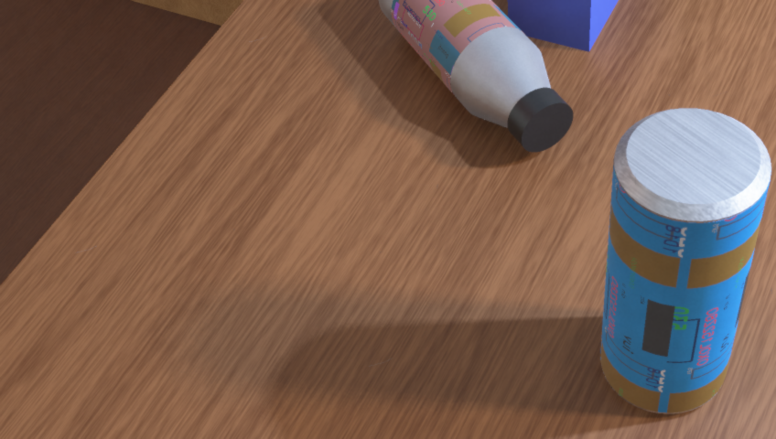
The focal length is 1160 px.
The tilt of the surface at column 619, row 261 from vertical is 0 degrees.
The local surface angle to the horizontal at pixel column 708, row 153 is 0 degrees.
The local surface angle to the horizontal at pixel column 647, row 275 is 90 degrees.
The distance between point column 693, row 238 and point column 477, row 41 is 9 in.
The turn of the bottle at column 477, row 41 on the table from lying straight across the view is 62 degrees.
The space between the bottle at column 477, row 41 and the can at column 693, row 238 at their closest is 4 in.
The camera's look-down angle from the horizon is 50 degrees.
